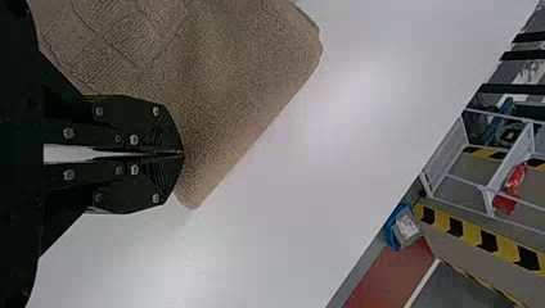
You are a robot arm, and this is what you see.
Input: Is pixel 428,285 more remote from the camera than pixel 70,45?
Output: yes
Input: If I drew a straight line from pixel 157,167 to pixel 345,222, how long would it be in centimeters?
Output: 30.3 cm
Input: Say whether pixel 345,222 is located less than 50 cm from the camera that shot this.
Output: yes
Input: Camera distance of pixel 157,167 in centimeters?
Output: 16.7 cm
